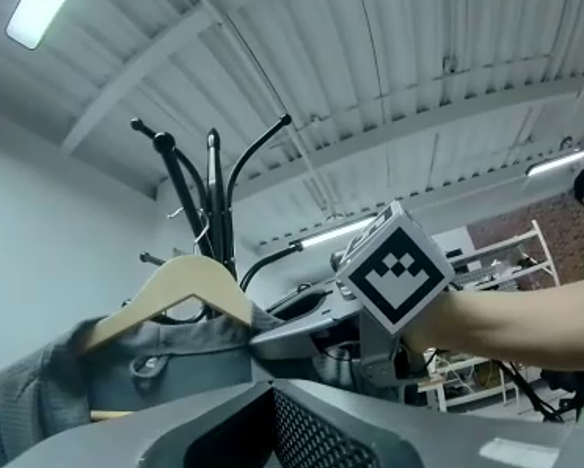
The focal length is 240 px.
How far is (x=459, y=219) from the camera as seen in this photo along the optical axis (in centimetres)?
315.7

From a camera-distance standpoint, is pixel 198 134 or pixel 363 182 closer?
pixel 198 134

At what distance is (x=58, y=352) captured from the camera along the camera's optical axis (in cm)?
12.3

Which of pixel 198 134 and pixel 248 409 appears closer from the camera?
pixel 248 409

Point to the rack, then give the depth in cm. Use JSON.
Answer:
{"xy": [215, 190], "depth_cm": 39.3}

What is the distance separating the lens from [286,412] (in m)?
0.086

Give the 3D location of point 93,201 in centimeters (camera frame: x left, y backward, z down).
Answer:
(142.4, -137.4, -26.4)

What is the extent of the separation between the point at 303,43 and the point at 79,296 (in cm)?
207.3

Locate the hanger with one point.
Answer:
(175,291)

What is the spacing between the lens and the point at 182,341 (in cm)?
20.0

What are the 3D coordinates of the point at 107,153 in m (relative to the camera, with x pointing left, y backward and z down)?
(1.454, -1.537, -0.686)

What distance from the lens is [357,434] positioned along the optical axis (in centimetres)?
5.9

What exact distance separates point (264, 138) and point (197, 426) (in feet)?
1.395

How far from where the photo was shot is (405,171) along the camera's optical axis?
102.67 inches

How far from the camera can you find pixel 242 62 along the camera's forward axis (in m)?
1.280

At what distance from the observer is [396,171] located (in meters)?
2.580

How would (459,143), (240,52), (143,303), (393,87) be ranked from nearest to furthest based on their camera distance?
(143,303) → (240,52) → (393,87) → (459,143)

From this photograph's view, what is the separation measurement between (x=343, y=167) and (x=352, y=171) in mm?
145

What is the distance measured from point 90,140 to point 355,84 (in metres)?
2.010
